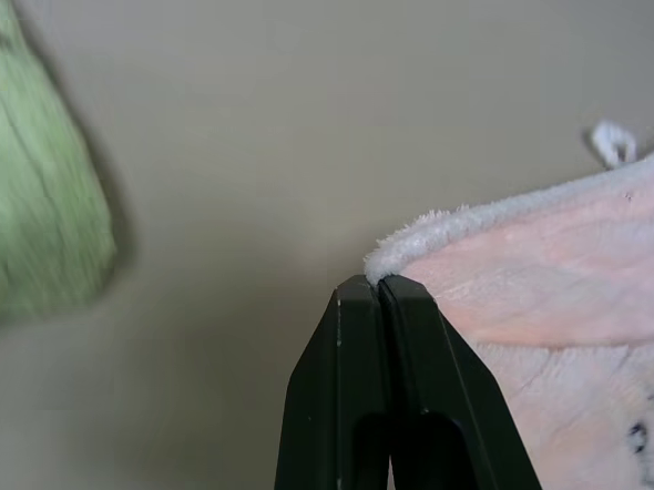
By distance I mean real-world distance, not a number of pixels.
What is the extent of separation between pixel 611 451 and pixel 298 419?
11.3 centimetres

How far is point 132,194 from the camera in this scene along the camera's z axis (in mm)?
152

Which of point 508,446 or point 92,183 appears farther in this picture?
point 92,183

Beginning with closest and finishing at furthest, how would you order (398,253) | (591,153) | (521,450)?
(521,450)
(398,253)
(591,153)

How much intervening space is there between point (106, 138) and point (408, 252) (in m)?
0.12

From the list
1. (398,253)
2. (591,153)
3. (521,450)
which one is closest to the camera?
(521,450)

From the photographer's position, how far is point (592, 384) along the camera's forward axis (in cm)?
12.8

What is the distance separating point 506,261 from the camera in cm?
12.6

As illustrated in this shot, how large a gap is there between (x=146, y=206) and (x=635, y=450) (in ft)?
0.57

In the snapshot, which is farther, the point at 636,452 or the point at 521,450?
the point at 636,452

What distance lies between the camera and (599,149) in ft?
0.82

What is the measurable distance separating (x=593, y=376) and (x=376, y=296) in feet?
0.29

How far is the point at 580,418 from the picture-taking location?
0.402 ft

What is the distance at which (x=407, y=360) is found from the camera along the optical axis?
0.07 meters

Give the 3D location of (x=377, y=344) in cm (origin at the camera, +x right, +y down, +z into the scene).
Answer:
(0.8, 1.6, 7.0)

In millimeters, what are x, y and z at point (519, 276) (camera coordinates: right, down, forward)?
(56, 9, 127)

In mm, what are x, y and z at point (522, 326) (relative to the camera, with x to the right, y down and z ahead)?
(55, 23, 123)

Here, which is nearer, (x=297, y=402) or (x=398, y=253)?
(x=297, y=402)

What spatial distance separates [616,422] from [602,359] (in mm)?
18

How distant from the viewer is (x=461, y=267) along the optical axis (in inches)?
4.61

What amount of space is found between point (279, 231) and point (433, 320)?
0.351ft

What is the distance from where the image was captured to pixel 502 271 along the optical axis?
0.12 meters

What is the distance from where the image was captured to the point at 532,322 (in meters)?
0.12
